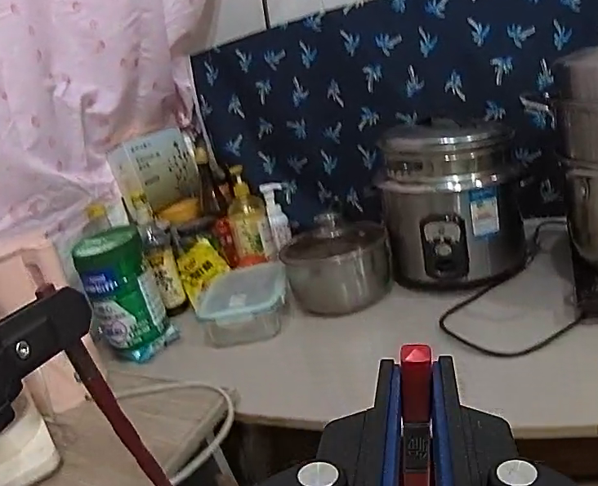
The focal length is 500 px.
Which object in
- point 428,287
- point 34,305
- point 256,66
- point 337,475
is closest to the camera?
point 337,475

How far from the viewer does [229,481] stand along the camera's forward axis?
27.29 inches

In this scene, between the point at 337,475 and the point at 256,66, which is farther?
the point at 256,66

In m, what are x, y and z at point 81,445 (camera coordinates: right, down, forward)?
(-0.299, 0.255, 0.585)

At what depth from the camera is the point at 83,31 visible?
0.90 metres

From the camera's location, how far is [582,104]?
568 millimetres

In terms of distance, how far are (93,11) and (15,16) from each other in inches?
7.57

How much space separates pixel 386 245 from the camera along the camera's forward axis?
844 mm

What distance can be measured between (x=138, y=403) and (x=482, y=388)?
0.46 m

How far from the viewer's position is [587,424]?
1.452 feet

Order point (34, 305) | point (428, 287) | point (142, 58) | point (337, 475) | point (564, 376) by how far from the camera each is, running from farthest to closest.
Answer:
point (142, 58)
point (428, 287)
point (564, 376)
point (34, 305)
point (337, 475)

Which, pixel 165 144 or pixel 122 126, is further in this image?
pixel 165 144

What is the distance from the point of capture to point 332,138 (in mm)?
1124

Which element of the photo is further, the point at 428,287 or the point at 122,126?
the point at 122,126

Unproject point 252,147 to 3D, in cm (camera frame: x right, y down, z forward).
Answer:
(-11.9, -23.0, 122.1)

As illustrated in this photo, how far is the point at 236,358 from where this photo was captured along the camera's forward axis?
0.78 metres

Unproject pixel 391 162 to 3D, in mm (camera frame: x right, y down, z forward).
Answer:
(147, -131, 801)

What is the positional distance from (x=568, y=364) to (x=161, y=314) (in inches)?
25.67

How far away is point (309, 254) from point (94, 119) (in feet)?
1.81

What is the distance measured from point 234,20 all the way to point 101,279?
2.503 ft

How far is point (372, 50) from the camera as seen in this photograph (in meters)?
0.99

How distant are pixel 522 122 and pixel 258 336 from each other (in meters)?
0.64

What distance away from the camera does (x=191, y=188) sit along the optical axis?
1193 millimetres
